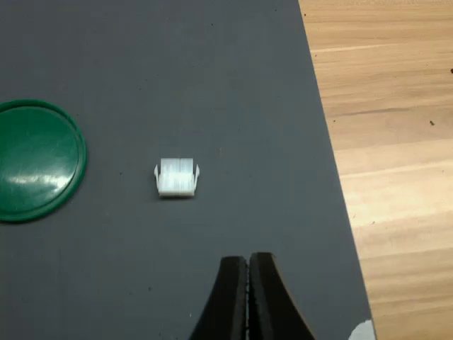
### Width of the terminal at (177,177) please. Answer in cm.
Around 2.9 cm.

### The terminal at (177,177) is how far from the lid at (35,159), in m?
Around 0.098 m.

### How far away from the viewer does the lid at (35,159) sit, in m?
Around 0.297 m.

